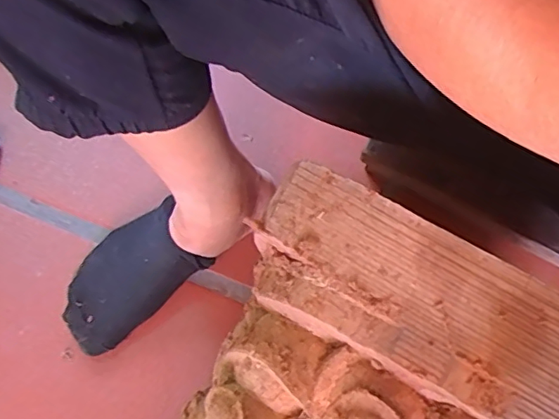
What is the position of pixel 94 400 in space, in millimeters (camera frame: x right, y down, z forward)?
(-167, 173, 499)

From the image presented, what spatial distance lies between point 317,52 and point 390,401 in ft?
0.545

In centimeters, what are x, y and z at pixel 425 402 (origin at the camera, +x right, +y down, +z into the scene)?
(6.5, 8.6, 24.7)

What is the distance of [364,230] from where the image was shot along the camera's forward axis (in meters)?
0.254

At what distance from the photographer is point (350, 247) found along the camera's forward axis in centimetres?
25.1

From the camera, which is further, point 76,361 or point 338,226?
point 76,361

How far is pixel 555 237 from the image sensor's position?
481 millimetres

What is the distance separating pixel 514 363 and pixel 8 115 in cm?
55.7

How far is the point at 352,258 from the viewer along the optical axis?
0.819ft

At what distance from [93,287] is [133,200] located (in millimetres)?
97

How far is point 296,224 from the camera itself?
25.3 centimetres

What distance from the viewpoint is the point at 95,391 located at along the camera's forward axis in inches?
19.72

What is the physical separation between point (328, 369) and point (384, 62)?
15.8 centimetres

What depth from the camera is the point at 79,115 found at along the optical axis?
297mm

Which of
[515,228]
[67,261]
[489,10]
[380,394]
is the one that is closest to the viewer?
[489,10]

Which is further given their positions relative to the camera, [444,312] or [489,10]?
[444,312]

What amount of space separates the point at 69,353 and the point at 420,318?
1.243ft

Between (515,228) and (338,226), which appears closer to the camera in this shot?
(338,226)

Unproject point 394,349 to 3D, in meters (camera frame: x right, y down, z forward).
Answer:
(0.049, 0.060, 0.238)

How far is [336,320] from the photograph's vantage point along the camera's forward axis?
24.6 cm

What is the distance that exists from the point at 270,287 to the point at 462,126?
0.532 feet

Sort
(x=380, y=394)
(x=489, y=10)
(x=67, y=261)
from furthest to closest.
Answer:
(x=67, y=261) > (x=380, y=394) > (x=489, y=10)

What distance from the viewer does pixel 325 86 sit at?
30.4cm
